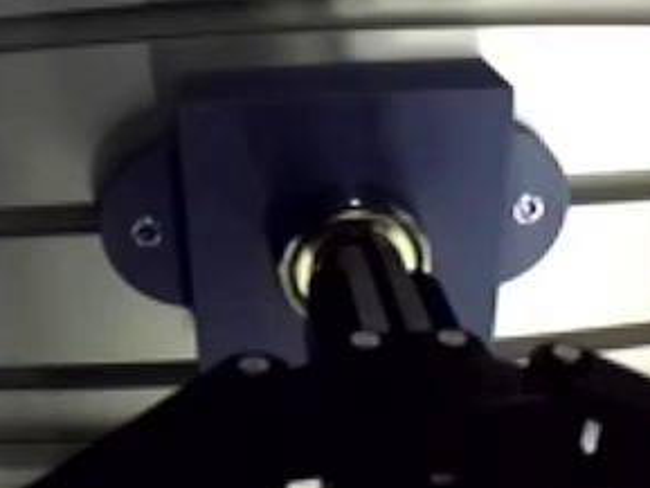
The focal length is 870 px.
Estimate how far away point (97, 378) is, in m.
0.247
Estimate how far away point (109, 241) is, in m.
0.213
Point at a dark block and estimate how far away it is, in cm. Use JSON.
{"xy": [246, 160], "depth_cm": 18.9}
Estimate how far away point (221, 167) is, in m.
0.189
